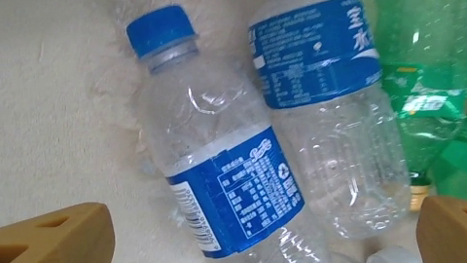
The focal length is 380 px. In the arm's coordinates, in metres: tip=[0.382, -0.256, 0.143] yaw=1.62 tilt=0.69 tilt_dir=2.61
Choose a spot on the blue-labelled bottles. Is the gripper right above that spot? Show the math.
Blue-labelled bottles: pixel (233, 168)
Where the gripper would land: (190, 174)
Gap right in the picture ≈ 0.018 m
Gap up in the picture ≈ 0.002 m
Picture right, in the arm's axes = (cos(yaw), sin(yaw)) = (cos(1.62), sin(1.62)) = (-0.049, 0.999)
Picture up, in the arm's axes = (-sin(yaw), cos(yaw)) = (-0.999, -0.049)
Move = gap right * picture right + gap up * picture up = 0.018 * (-0.049, 0.999) + 0.002 * (-0.999, -0.049) = (-0.003, 0.018) m
New position = tip + move = (0.382, -0.256) + (-0.003, 0.018) = (0.379, -0.238) m
Length of the move = sqrt((-0.003)^2 + 0.018^2) = 0.018 m
Lined up (within 0.02 m)? 0.018 < 0.02, so yes
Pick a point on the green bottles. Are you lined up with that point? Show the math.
Green bottles: pixel (428, 70)
Where the gripper would land: (190, 174)
Gap right in the picture ≈ 0.135 m
Gap up in the picture ≈ 0.051 m
Picture right, in the arm's axes = (cos(yaw), sin(yaw)) = (cos(1.62), sin(1.62)) = (-0.049, 0.999)
Picture up, in the arm's axes = (-sin(yaw), cos(yaw)) = (-0.999, -0.049)
Move = gap right * picture right + gap up * picture up = 0.135 * (-0.049, 0.999) + 0.051 * (-0.999, -0.049) = (-0.058, 0.132) m
New position = tip + move = (0.382, -0.256) + (-0.058, 0.132) = (0.324, -0.124) m
Length of the move = sqrt((-0.058)^2 + 0.132^2) = 0.144 m
Lined up (within 0.02 m)? 0.144 >= 0.02, so no
